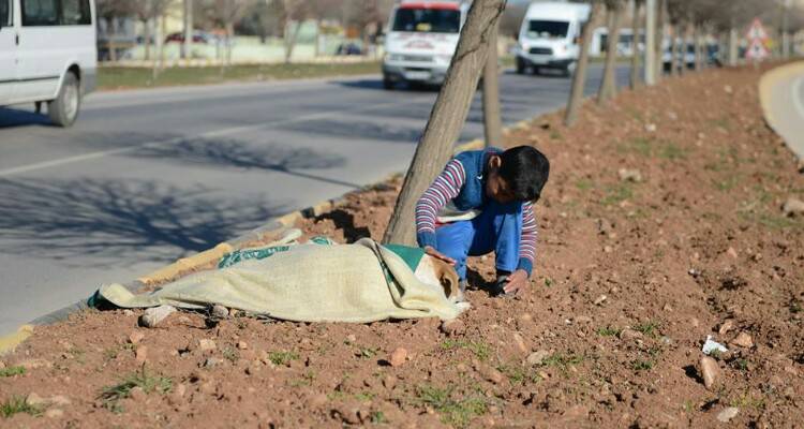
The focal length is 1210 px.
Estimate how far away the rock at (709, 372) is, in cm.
541.0
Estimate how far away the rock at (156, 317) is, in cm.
574.6
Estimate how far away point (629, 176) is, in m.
13.383
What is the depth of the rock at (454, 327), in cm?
589.8
